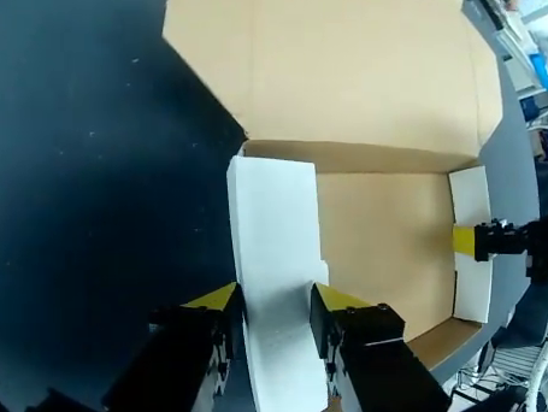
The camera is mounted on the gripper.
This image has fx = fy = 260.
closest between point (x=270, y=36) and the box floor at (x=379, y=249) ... point (x=270, y=36)
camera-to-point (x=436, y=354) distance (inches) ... 5
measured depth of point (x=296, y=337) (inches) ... 4
